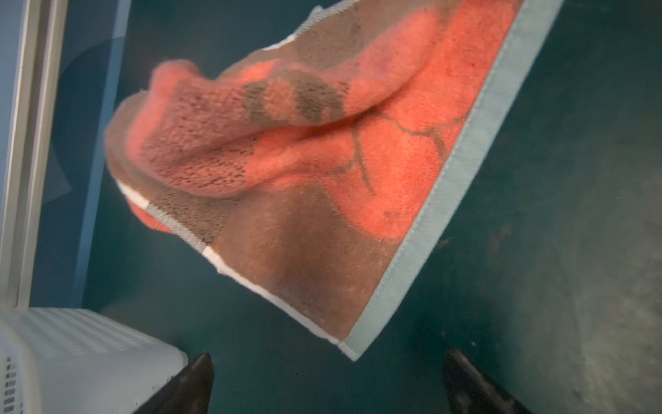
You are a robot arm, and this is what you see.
wrist-cam vertical offset from the gripper's centerline to the towel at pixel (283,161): 58 millimeters up
the white basket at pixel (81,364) left-right relation to gripper: left
the towel lateral displacement from the gripper axis: 22 millimeters left
the white basket forward distance from tips along the gripper's pointing direction: 40 millimeters
forward distance from the fingertips along the gripper's pointing direction to the towel: 62 millimeters
Up/down (gripper camera) from the tool axis to the white basket: down
